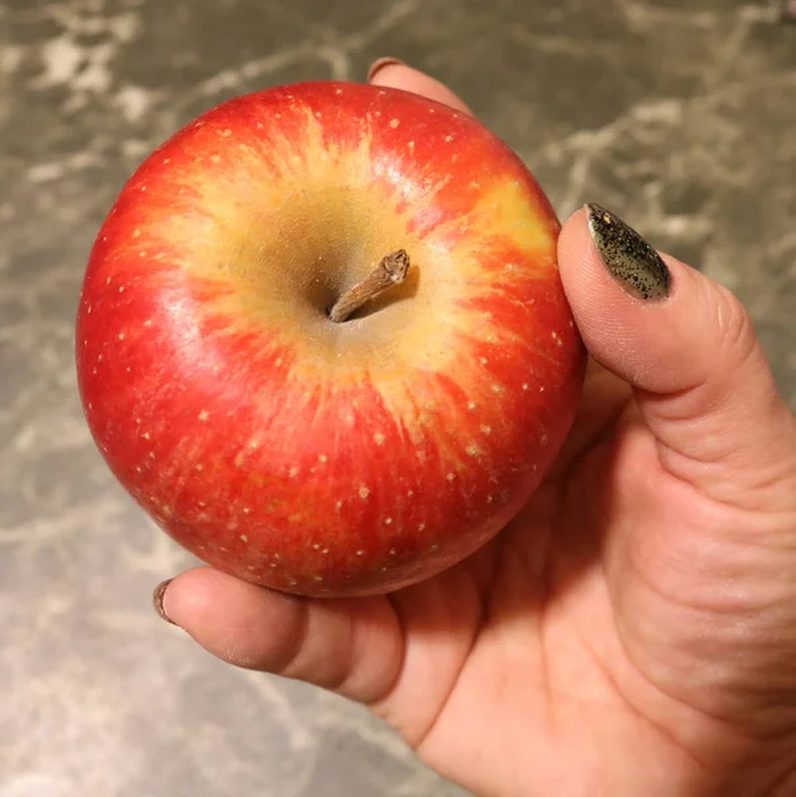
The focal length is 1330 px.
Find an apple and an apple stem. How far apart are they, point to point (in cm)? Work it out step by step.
Apple: at (327, 336), depth ≈ 20.6 cm
Apple stem: at (372, 284), depth ≈ 20.7 cm
Gap in the image plane ≈ 1.1 cm
Depth gap = 20.7 - 20.6 = 0.1 cm
Distance = sqrt(gap in the image plane^2 + depth gap^2) = sqrt(1.1^2 + 0.1^2) = 1.1 cm
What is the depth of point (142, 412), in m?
0.200
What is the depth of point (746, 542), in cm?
23.1
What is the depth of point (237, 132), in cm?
20.8
